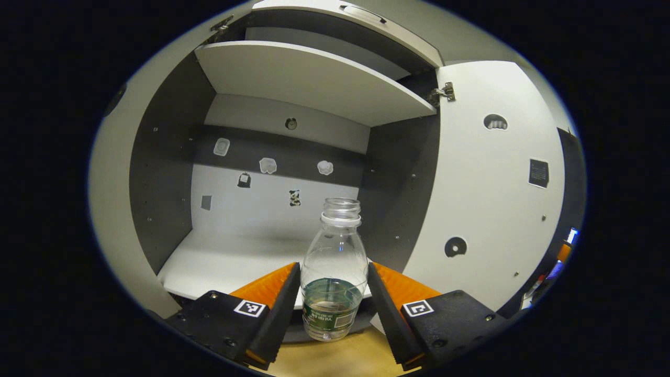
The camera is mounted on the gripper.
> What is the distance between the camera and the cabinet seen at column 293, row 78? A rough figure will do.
About 26 cm
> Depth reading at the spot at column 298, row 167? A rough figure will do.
About 43 cm
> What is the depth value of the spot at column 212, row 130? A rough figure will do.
About 32 cm
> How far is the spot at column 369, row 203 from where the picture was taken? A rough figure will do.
About 45 cm
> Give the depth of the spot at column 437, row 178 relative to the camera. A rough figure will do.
About 26 cm
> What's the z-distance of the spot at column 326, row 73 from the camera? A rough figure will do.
About 23 cm
